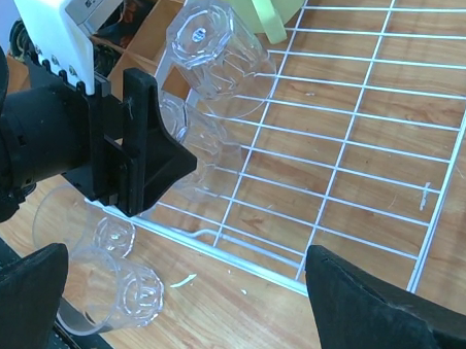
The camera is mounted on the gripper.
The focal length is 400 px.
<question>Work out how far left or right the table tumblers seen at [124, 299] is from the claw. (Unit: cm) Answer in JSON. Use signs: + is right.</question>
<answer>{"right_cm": -7.4}</answer>
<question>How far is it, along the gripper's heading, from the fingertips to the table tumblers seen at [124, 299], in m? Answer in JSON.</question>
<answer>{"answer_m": 0.111}</answer>
